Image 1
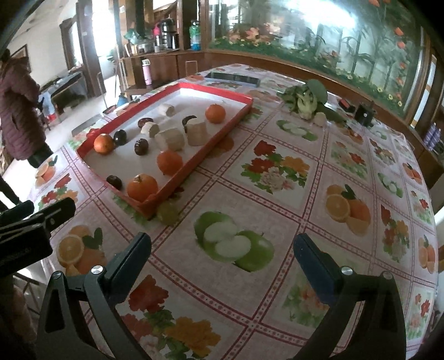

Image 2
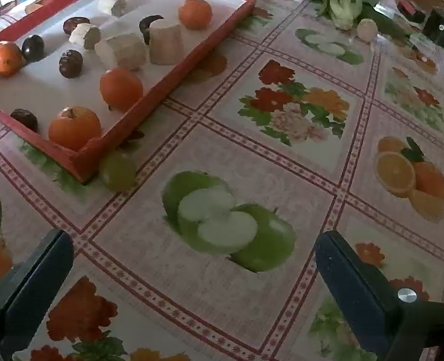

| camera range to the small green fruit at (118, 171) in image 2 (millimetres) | 164 |
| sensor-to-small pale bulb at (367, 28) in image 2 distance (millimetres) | 303 |
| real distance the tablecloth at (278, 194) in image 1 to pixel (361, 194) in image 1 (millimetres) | 152 |
